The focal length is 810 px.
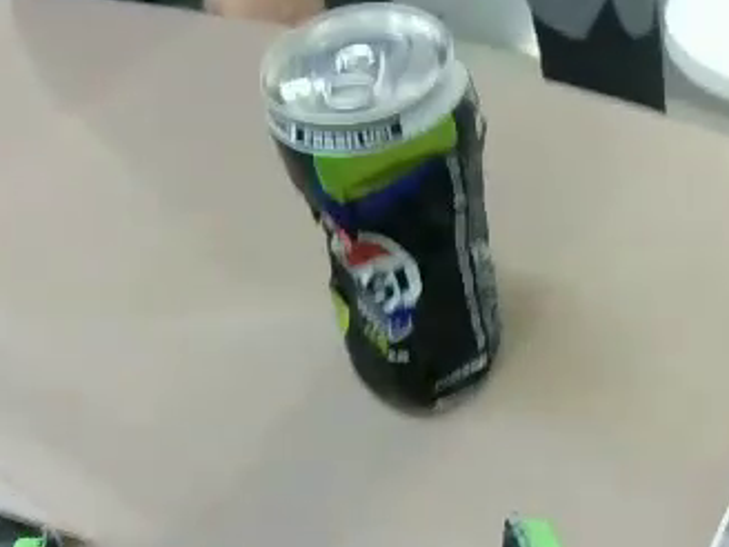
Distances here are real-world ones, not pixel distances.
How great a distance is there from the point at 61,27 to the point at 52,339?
274 mm

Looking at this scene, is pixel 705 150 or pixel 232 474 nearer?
pixel 232 474

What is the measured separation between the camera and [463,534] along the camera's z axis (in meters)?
0.259

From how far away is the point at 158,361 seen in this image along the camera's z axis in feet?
1.068

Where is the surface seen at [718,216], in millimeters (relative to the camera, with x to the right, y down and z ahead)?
(150, -25, 319)

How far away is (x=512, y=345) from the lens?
0.300 m

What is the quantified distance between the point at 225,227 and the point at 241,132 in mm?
65

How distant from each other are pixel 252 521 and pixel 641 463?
0.138 metres

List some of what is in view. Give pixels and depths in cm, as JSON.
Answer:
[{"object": "counter", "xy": [63, 276], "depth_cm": 36.6}]

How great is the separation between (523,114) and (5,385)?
27.0 cm

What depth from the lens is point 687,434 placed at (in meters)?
0.266

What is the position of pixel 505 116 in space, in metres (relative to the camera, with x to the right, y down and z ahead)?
(0.068, -0.074, 0.376)

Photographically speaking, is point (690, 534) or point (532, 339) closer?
point (690, 534)

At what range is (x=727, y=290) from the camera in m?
0.297

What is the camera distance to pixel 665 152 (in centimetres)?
34.6

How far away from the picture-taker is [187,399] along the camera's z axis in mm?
311

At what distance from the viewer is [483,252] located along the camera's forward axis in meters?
0.254

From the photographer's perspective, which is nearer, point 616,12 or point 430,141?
point 430,141
